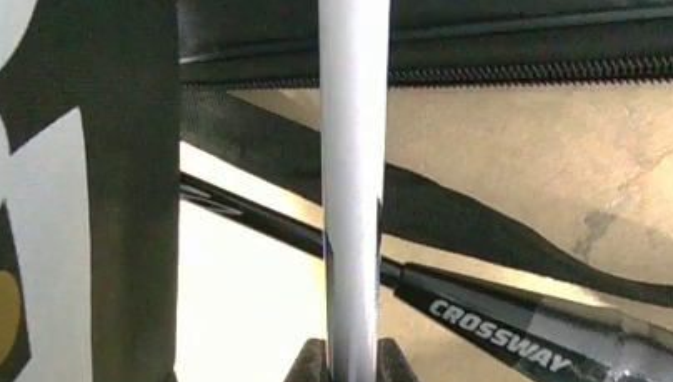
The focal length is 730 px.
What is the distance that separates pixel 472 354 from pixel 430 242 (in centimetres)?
4.0

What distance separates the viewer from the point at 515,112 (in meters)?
0.18

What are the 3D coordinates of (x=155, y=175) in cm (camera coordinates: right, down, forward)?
(-3.7, -0.3, 15.2)

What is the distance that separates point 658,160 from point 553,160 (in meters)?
0.03

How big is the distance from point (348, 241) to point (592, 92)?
0.344ft

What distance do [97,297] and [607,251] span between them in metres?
0.12

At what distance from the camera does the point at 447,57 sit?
174 millimetres

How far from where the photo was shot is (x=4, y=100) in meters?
0.10

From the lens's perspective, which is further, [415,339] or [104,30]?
[415,339]

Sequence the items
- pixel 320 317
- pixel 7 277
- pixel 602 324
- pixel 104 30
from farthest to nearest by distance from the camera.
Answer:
pixel 320 317, pixel 602 324, pixel 104 30, pixel 7 277

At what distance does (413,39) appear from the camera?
177mm

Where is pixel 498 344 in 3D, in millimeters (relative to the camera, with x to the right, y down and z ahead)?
(36, 34, 155)

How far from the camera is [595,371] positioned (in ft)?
0.49

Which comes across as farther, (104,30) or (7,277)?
(104,30)

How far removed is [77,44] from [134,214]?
0.04m

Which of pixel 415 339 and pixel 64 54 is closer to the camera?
pixel 64 54

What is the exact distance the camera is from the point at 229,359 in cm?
24.9

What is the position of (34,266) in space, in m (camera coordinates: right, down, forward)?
(-0.046, 0.011, 0.110)

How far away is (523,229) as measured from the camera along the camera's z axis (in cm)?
18.9

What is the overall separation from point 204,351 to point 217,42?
111 millimetres

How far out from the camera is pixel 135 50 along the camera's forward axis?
14.2 centimetres

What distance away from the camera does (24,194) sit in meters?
0.11

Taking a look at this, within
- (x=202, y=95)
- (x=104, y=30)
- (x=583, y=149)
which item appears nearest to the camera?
(x=104, y=30)
